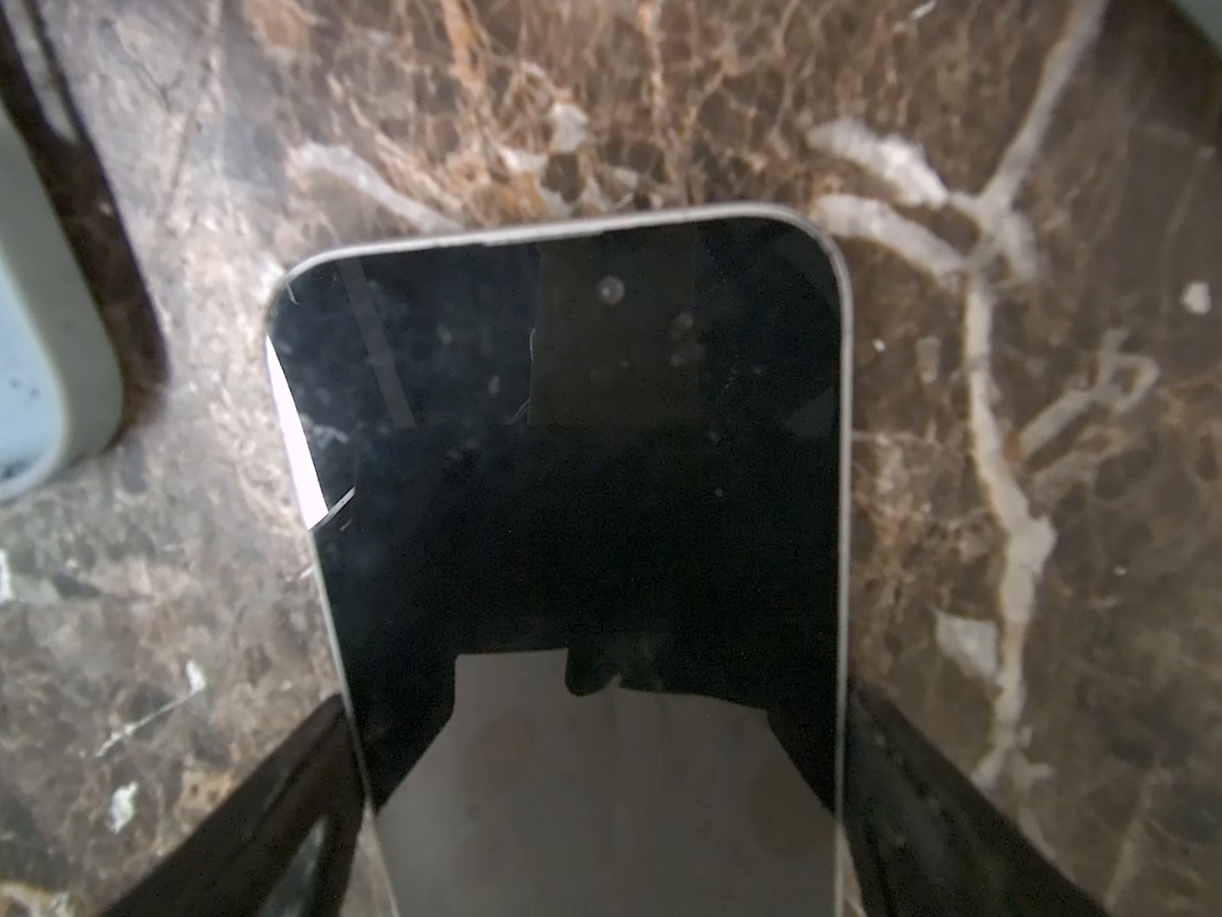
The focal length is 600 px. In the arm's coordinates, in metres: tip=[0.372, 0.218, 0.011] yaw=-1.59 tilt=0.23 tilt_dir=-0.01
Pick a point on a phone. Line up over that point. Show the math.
Phone: pixel (561, 401)
Going straight down, the gripper lands at: (593, 721)
Offset right in the picture ≈ -0.004 m
Offset up in the picture ≈ 0.049 m
Picture right, in the arm's axes = (cos(yaw), sin(yaw)) = (cos(-1.59), sin(-1.59)) = (-0.019, -1.000)
Picture up, in the arm's axes = (-sin(yaw), cos(yaw)) = (1.000, -0.019)
Move = offset right × picture right + offset up × picture up = -0.004 × (-0.019, -1.000) + 0.049 × (1.000, -0.019) = (0.049, 0.003) m
Goal = tip + move = (0.372, 0.218) + (0.049, 0.003) = (0.421, 0.221) m
Length of the move = √(0.049² + 0.003²) = 0.049 m
Lined up already (within 0.02 m)? 0.049 ≥ 0.02, so no
